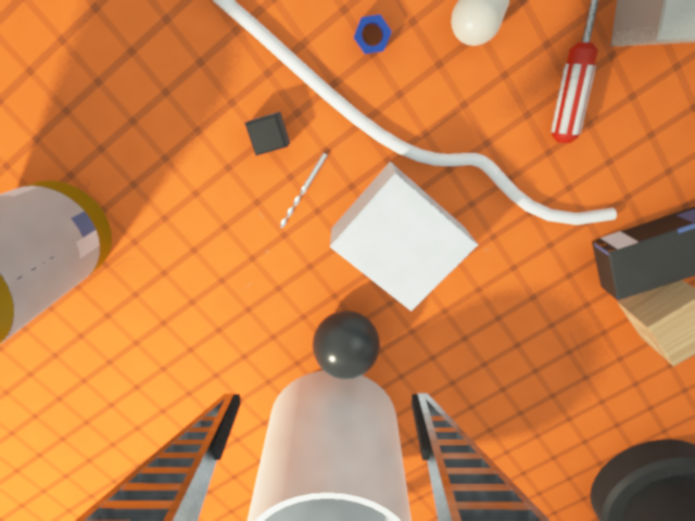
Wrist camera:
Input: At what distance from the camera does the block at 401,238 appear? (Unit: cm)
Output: 24
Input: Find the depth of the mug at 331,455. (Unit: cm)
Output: 24
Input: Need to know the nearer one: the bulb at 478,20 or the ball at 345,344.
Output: bulb
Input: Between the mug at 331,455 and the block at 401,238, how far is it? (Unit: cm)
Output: 12
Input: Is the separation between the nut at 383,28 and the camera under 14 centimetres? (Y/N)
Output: N.
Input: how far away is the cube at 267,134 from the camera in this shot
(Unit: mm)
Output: 235
